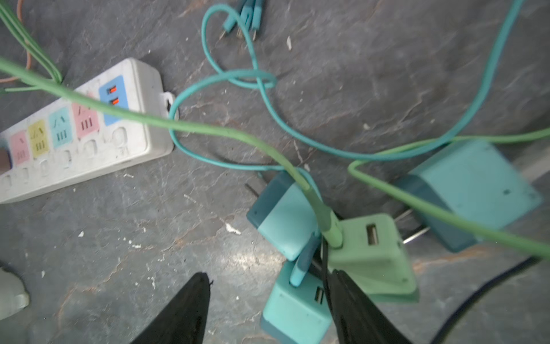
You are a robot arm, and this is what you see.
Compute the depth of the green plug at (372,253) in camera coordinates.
approx. 9.8 cm

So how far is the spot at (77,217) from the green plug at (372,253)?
approx. 33.3 cm

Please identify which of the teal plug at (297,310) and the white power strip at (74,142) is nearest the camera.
the teal plug

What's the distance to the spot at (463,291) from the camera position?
approx. 12.0 cm

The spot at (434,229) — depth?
approx. 10.2 cm

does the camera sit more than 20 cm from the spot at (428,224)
no

